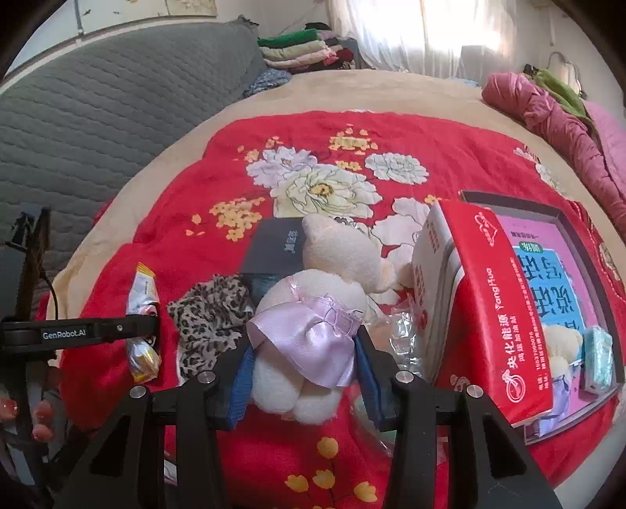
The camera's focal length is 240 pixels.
For this image, determine the depth of the spot at (261, 395). [cm]
Answer:
9.2 cm
Please tell me the depth of the spot at (344, 447) as seen from the camera. [cm]
Answer:
13.9 cm
Which one is less deep in the scene, the spot at (454, 156) or the teddy at pixel (309, 312)?
Answer:
the teddy at pixel (309, 312)
Report the depth value at the spot at (407, 176). [cm]
Answer:
34.4 cm
Estimate the distance from the camera to the spot at (495, 385). [cm]
Answer:
8.5 cm
I want to know how far the spot at (284, 447) is from the camera. [cm]
Answer:
14.4 cm
What's the depth to the spot at (497, 206) in cm?
Answer:
26.0 cm
